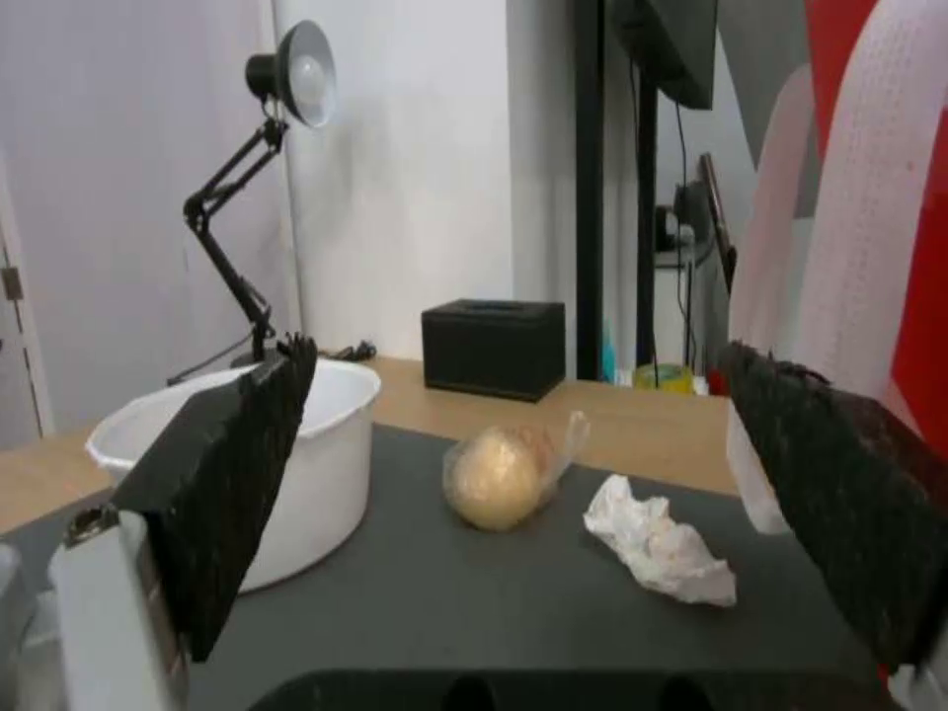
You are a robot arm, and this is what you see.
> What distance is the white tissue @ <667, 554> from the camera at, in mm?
Approx. 345 millimetres
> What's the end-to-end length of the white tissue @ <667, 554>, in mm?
Approx. 118 millimetres
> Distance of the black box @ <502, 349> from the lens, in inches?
Approx. 27.9 inches
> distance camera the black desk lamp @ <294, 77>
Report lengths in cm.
Approx. 75.9 centimetres
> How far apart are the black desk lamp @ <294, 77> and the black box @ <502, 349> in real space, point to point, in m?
Approx. 0.462 metres
